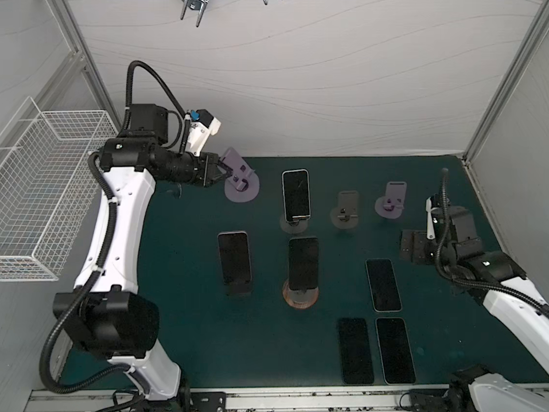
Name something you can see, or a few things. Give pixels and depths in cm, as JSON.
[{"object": "wooden round phone stand", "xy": [305, 300], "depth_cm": 90.8}, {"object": "phone from grey stand", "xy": [393, 340], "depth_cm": 84.2}, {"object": "phone on wooden stand", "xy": [303, 250], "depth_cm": 82.5}, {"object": "phone on white stand", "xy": [295, 183], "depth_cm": 97.7}, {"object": "white round phone stand", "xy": [296, 225], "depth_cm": 106.5}, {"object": "pink phone on black stand", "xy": [233, 245], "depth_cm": 83.1}]
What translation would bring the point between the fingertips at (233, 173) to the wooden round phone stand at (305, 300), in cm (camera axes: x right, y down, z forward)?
16.2, 31.7, 14.5
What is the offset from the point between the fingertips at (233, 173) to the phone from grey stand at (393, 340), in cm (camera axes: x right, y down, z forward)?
36.7, 39.1, 7.9
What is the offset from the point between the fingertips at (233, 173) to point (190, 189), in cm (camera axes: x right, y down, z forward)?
-7.0, 3.5, -7.9
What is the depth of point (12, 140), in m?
0.718
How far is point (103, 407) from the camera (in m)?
0.639
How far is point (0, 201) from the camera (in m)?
0.668
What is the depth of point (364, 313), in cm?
90.6
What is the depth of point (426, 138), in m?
1.218
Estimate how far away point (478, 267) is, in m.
0.557
